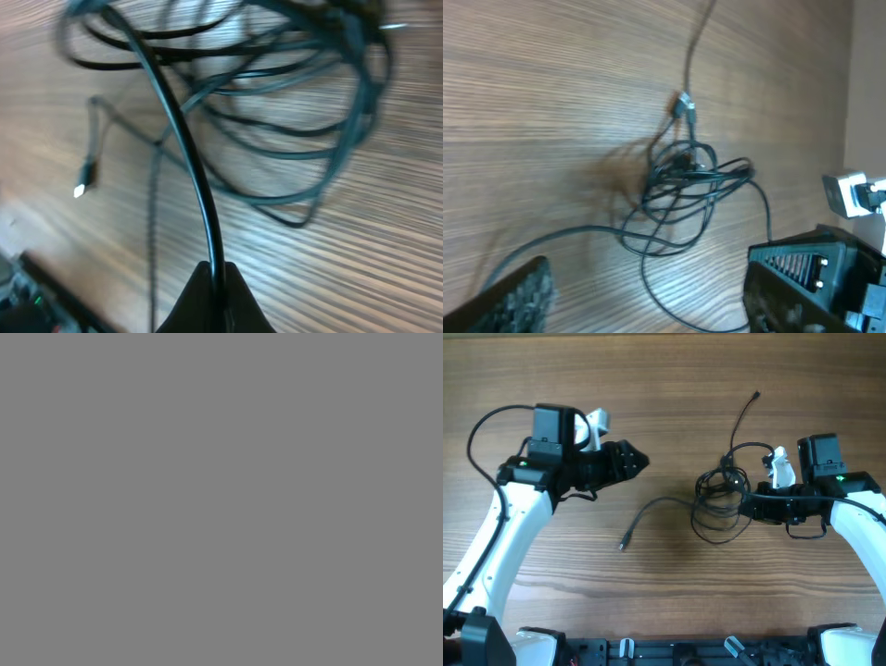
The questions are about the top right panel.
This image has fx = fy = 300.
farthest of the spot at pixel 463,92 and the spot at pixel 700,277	The spot at pixel 700,277.
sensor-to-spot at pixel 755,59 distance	454 millimetres.
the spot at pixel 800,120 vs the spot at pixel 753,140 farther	The spot at pixel 800,120.
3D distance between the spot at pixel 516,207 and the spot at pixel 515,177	22 millimetres.
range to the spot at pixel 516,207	221 millimetres.
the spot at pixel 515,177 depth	219 millimetres.
